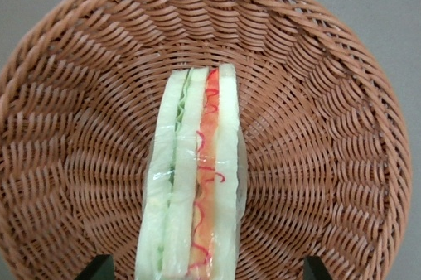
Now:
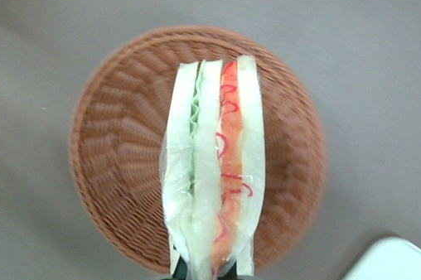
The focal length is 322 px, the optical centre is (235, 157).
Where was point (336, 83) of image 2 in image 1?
[413, 90]
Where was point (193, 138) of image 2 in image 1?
moved
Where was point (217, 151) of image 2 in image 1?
moved
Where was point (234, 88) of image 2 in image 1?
moved
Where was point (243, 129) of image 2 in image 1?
moved
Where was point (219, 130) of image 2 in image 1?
moved
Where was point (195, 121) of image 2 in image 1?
moved
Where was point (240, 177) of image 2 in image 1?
moved
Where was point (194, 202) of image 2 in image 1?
moved
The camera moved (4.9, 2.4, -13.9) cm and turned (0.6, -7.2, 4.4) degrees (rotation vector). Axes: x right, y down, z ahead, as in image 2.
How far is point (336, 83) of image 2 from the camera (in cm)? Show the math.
In image 1: (413, 90)
Lens distortion: small
With the camera's turn undone = (413, 90) rotated by (-0.6, 7.2, -4.4) degrees = (463, 72)
Parallax in x = 463 - 336 = 127 px
Pixels from centre = 463 - 235 = 228 px
Depth = (focal length * move right - pixels from centre * move ahead) / parallax = (322 * 4.9 - 228 * (-13.9)) / 127 = (1577.8 - (-3169.2)) / 127 = 4747 / 127 = 37.4 cm
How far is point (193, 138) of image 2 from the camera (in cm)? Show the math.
In image 1: it moved, so can't triangulate
Estimated depth: about 15.7 cm
